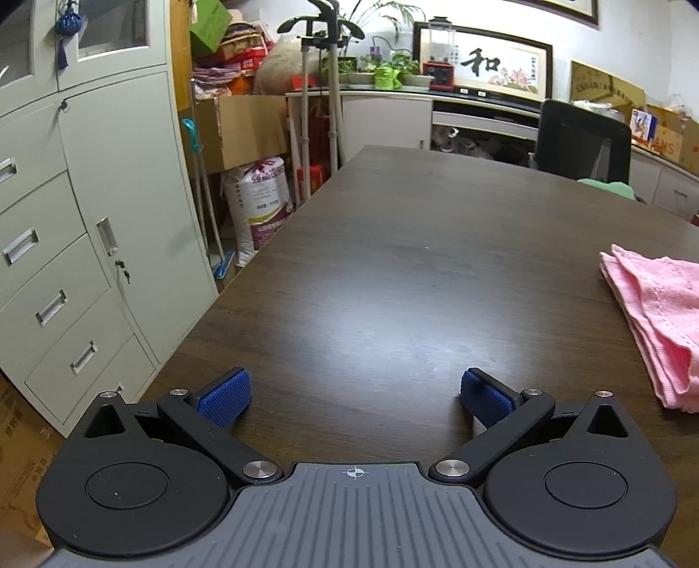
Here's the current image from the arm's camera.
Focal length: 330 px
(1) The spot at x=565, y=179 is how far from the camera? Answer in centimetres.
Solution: 46.2 cm
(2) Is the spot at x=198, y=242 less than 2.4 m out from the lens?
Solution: yes
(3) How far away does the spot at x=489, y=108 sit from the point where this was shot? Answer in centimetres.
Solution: 125.0 cm
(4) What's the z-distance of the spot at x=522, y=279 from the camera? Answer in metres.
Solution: 0.224 m
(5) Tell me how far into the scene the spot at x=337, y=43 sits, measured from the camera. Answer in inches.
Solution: 40.8 in
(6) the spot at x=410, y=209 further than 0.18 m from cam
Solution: yes
